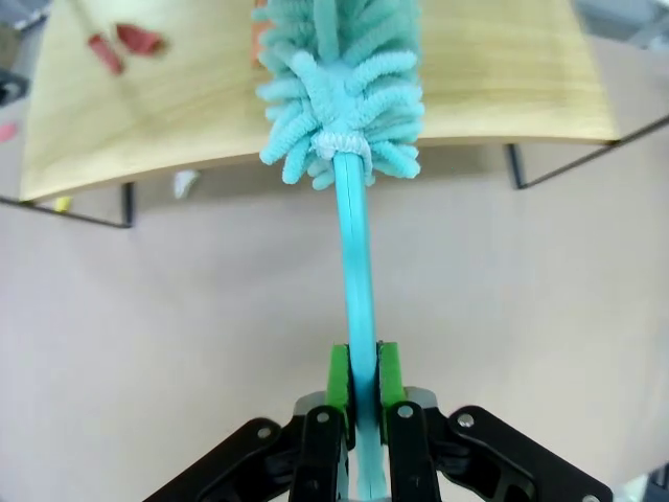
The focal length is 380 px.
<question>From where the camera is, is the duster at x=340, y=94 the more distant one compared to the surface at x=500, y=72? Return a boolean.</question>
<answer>false</answer>
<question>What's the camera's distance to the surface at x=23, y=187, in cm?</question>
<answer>18.7</answer>
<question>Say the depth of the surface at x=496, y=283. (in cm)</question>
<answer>35.1</answer>
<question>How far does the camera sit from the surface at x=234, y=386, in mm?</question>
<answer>345</answer>
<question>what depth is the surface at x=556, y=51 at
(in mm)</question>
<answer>194</answer>
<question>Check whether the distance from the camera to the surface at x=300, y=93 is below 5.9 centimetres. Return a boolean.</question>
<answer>false</answer>
